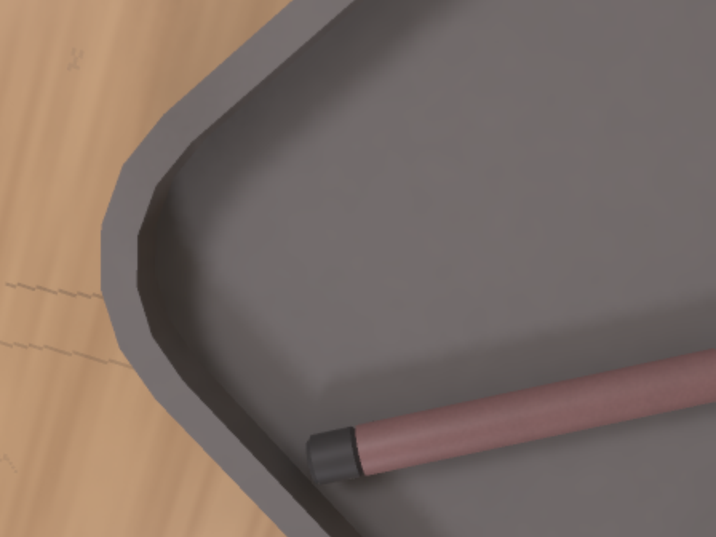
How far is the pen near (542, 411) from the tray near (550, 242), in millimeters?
I'd say 31 millimetres.
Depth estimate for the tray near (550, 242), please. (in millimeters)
The camera is 148 millimetres from the tray near (550, 242).
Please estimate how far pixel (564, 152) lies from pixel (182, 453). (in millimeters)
Around 93 millimetres.
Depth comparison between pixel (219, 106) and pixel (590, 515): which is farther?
Pixel (590, 515) sits farther back.
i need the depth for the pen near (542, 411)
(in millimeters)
The camera is 145 millimetres from the pen near (542, 411).
